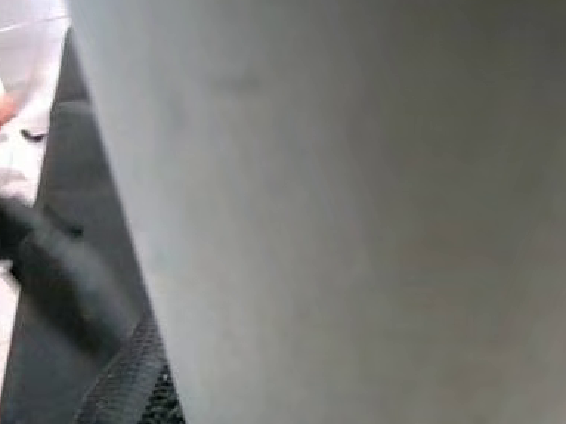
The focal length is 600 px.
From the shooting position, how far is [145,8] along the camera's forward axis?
0.135 ft

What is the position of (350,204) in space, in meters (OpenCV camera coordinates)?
(0.005, -0.001, 0.044)

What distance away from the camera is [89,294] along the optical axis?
13.8 cm

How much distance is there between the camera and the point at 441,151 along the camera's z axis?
0.041 meters

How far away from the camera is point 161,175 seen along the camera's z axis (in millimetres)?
48

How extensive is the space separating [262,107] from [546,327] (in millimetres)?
30

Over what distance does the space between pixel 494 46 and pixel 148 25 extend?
0.077ft

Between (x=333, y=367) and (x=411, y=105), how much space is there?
0.084 ft

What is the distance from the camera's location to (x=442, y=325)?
0.162 feet

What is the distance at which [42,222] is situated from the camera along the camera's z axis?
0.149 meters

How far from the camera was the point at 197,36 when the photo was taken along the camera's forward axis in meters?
0.040

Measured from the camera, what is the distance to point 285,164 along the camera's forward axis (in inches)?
1.72

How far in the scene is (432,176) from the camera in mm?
42

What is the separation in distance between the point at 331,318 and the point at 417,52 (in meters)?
0.024

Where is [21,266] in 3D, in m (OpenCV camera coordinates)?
(-0.065, 0.014, 0.153)

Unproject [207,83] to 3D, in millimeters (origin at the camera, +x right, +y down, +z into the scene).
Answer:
(-5, -9, 42)
